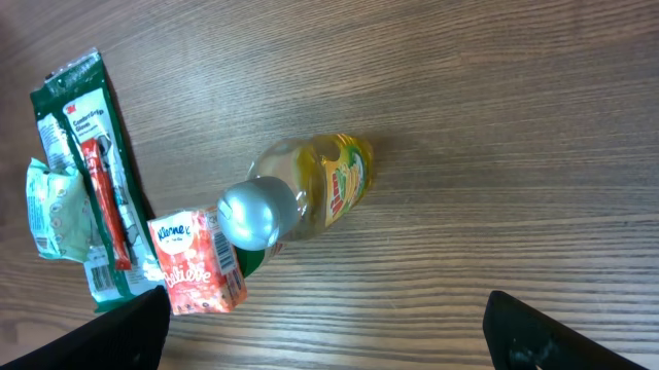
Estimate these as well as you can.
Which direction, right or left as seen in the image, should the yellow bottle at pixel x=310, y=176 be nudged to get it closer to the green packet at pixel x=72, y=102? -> left
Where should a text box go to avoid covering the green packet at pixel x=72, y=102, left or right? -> right
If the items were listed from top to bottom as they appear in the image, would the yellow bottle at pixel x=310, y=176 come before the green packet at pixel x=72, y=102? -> no
